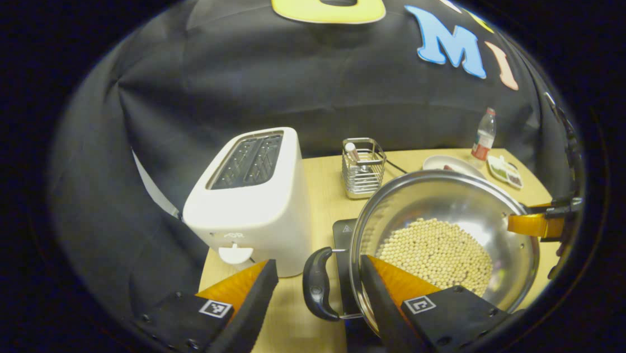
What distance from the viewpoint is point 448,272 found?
0.453 feet

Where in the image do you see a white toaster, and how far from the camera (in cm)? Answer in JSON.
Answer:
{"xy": [251, 198], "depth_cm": 14.9}

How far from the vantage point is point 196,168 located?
481mm

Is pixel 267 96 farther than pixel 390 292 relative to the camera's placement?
Yes

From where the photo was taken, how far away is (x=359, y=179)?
0.37 meters

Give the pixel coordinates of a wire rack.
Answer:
(364, 168)

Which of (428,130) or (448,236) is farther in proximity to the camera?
(428,130)

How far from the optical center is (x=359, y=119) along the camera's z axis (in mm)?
454

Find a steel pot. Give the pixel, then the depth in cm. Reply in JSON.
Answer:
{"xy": [441, 198], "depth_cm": 20.6}

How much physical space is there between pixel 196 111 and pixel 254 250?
1.433 ft

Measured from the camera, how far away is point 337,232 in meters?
0.26

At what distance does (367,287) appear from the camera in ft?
0.33

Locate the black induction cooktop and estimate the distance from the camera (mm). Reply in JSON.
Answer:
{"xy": [343, 232], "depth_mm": 255}

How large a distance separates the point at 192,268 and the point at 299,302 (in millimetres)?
341

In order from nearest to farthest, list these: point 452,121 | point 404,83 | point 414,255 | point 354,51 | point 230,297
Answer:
point 230,297 → point 414,255 → point 354,51 → point 404,83 → point 452,121

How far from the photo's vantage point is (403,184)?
7.65 inches

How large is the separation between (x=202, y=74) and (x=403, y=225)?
0.54 meters

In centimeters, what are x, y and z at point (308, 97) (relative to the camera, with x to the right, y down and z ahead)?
(-1.1, -22.0, 40.2)

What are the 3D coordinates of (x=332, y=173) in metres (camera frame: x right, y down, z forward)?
(0.050, -0.009, 0.469)

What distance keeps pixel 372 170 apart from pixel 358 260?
27.1cm

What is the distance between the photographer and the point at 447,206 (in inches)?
8.08
